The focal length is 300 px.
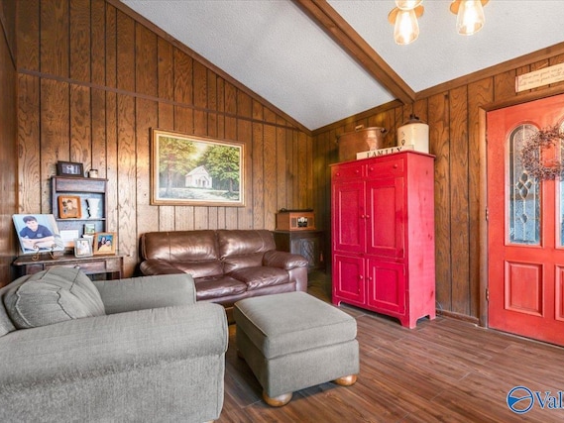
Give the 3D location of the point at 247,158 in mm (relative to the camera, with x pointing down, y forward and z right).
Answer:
(-748, 4282, -489)

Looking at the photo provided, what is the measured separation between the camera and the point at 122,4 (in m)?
3.38

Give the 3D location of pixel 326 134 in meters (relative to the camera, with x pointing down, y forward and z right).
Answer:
(-1.21, 4.67, 0.70)

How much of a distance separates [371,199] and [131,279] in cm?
235

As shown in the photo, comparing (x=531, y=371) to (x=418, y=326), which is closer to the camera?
(x=531, y=371)

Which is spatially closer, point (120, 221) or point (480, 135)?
point (480, 135)

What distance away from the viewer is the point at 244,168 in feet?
13.8

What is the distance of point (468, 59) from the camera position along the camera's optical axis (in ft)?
8.91

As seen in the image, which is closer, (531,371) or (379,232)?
(531,371)

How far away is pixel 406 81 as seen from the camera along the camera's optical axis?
3.22m

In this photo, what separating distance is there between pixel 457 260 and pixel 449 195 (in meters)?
0.67

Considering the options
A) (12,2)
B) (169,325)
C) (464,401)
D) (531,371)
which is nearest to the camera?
(169,325)

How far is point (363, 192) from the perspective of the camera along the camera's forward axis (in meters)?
3.26

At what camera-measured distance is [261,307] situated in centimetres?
206

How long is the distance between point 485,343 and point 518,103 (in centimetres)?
212

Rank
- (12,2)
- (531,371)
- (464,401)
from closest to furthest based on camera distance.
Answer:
1. (464,401)
2. (531,371)
3. (12,2)

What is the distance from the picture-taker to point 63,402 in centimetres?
117

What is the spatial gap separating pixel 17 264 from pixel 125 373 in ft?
6.22

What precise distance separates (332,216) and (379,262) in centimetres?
83

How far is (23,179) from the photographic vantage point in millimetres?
2932

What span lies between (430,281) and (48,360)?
10.1ft

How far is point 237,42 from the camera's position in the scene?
346cm

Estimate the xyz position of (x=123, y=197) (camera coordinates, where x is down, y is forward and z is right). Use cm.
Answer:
(-16, 342, -177)
